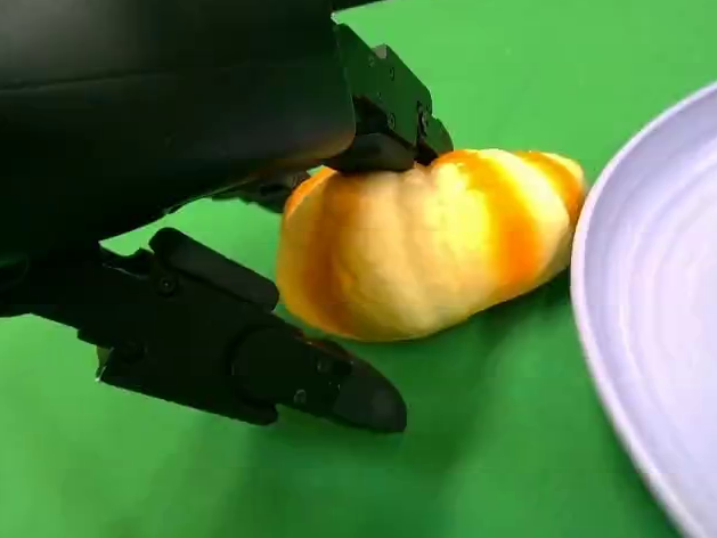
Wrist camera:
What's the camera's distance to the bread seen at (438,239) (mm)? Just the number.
125

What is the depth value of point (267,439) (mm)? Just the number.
144

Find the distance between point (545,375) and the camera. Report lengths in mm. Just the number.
128

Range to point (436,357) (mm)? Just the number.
144

